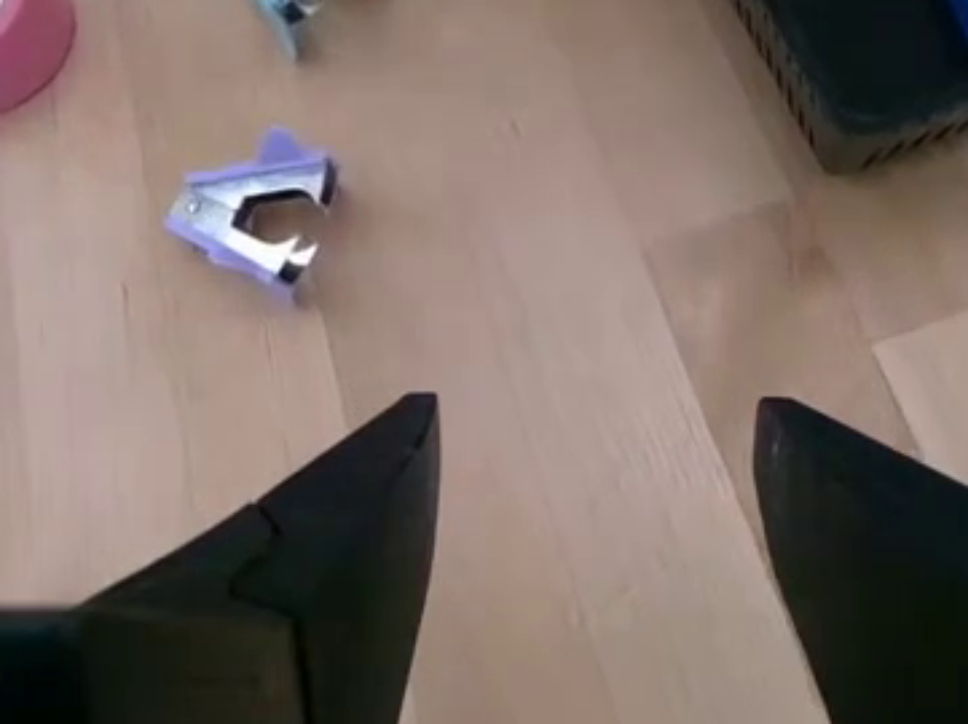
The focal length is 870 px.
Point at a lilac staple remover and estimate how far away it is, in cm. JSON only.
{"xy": [293, 172], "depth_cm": 25.1}
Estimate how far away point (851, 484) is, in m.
0.081
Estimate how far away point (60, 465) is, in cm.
25.0
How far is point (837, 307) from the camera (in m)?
0.236
